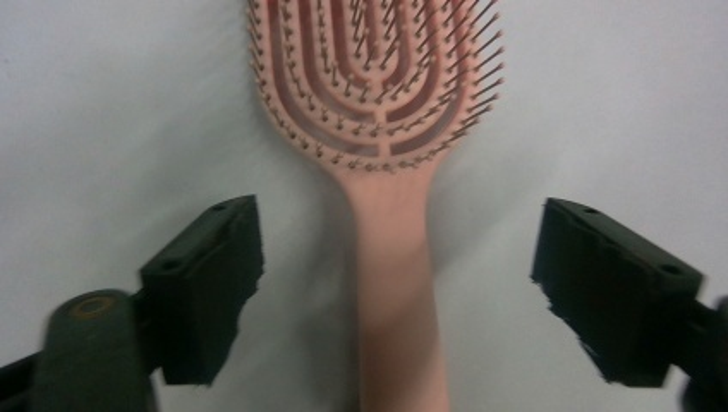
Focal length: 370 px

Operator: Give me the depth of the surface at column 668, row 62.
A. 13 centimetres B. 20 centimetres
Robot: A. 13 centimetres
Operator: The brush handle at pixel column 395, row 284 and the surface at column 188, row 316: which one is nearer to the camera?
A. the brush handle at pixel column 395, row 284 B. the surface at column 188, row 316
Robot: B. the surface at column 188, row 316
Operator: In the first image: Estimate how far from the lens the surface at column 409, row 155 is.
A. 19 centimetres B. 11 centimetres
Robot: B. 11 centimetres
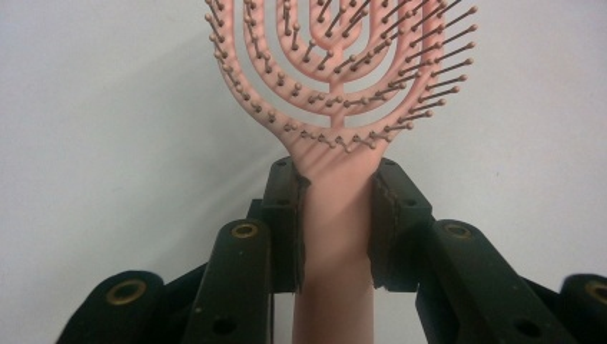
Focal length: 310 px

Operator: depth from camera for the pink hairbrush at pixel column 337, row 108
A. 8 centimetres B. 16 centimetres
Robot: A. 8 centimetres
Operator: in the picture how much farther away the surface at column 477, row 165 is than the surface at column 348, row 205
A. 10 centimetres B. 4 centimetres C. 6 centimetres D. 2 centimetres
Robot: A. 10 centimetres
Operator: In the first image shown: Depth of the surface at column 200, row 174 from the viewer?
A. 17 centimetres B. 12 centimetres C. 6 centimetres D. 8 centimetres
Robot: B. 12 centimetres
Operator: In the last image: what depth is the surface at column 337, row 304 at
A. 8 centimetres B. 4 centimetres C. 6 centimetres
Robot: A. 8 centimetres
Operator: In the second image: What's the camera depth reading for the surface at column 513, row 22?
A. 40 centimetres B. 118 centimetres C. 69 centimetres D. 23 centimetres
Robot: D. 23 centimetres
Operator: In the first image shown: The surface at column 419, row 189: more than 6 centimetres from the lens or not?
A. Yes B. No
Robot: A. Yes
